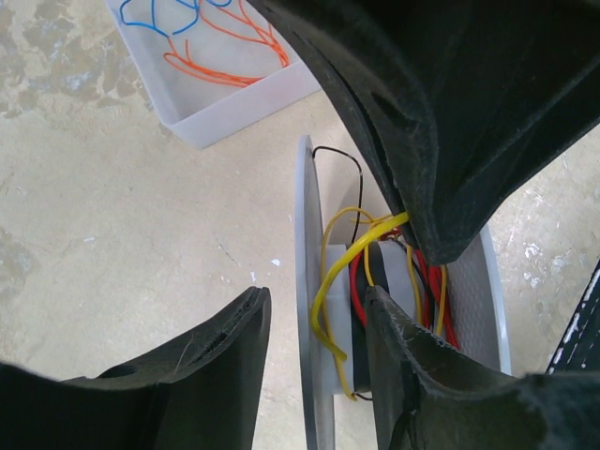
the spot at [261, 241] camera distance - 0.333 m
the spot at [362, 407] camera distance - 0.310 m
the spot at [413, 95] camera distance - 0.054 m
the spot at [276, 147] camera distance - 0.341 m
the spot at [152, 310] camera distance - 0.336 m
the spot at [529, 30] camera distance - 0.070 m
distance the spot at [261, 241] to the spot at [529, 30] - 0.277 m
